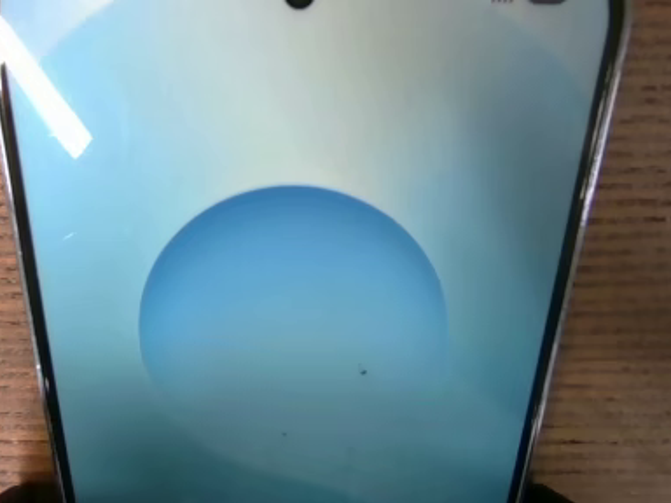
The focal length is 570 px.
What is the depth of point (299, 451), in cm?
8.3
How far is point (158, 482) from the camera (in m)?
0.085
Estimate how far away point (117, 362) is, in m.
0.078
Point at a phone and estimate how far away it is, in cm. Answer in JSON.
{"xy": [299, 165], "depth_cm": 6.8}
